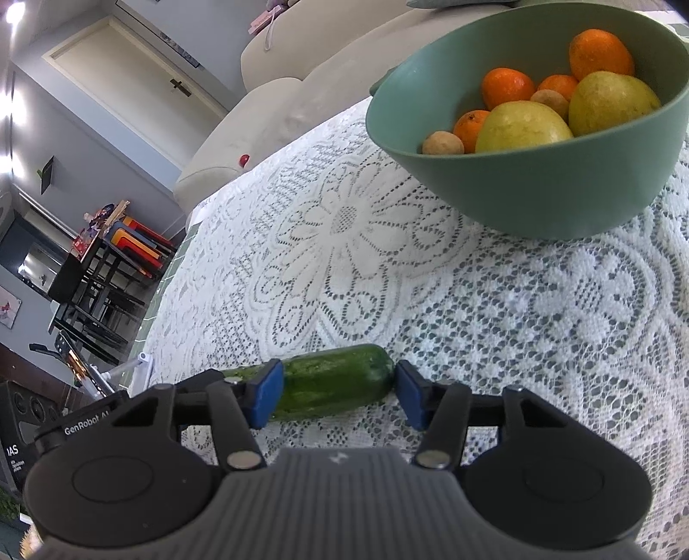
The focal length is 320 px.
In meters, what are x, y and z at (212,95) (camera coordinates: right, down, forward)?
(-1.191, -1.812, 2.427)

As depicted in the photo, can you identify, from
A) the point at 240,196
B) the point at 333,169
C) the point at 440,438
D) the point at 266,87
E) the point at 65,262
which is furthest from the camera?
the point at 65,262

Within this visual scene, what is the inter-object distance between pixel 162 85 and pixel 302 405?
10.248 feet

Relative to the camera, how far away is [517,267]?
6.01 inches

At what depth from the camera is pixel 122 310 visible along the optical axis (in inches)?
113.52

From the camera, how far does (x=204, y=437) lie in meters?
0.252

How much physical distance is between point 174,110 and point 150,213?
93.0 cm

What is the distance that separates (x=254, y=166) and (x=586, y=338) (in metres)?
0.713

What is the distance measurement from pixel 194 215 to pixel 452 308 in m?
0.738

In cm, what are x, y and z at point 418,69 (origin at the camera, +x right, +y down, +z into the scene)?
(5.7, -16.1, 19.0)

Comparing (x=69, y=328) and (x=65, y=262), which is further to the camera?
(x=69, y=328)

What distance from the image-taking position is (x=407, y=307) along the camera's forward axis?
0.189 meters

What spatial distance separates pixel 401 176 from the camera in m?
0.262

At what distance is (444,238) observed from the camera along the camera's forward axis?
19.8 centimetres

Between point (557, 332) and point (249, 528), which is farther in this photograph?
point (557, 332)

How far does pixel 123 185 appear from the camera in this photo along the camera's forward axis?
2.075 metres

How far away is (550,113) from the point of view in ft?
0.371

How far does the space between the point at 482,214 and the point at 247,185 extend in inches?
20.03

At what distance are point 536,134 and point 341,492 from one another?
0.152 metres

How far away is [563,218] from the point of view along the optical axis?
0.107 m

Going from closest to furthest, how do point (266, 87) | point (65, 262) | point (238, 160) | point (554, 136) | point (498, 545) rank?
point (498, 545)
point (554, 136)
point (238, 160)
point (266, 87)
point (65, 262)

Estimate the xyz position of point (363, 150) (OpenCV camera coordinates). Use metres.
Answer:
(0.025, -0.153, 0.330)

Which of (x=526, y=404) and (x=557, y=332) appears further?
(x=557, y=332)
